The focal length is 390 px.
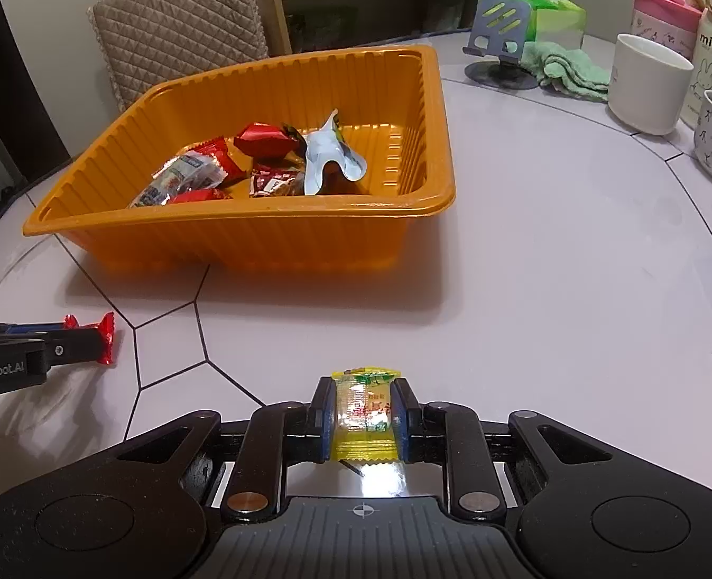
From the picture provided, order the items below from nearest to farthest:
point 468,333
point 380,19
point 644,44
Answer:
point 468,333, point 644,44, point 380,19

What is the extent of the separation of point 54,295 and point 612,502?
0.355m

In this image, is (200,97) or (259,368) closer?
(259,368)

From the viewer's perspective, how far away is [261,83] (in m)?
0.310

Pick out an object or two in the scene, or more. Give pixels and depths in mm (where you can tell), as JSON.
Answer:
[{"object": "tissue pack", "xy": [544, 5], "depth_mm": 362}, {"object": "white mug", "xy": [647, 84], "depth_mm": 251}, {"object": "red candy", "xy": [108, 330], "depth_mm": 206}, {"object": "phone stand", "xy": [501, 42], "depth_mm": 329}, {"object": "yellow candy", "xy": [364, 412], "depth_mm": 132}, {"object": "orange tray", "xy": [237, 216]}]

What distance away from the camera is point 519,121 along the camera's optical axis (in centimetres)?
31.5

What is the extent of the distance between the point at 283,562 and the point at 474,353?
15.7 centimetres

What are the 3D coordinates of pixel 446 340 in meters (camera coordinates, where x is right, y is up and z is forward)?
(0.045, -0.025, 0.192)

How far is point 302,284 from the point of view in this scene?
22.6cm

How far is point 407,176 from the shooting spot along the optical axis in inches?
9.58

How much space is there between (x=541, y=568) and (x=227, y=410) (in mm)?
170

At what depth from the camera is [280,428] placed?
3.26 inches

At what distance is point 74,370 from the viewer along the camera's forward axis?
0.206m

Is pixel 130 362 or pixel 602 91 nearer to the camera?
pixel 130 362

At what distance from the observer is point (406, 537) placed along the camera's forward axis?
0.050m

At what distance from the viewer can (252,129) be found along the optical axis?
0.909 ft

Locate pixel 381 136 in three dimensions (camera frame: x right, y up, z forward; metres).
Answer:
(0.021, 0.126, 0.310)

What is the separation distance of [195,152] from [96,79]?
112.0cm
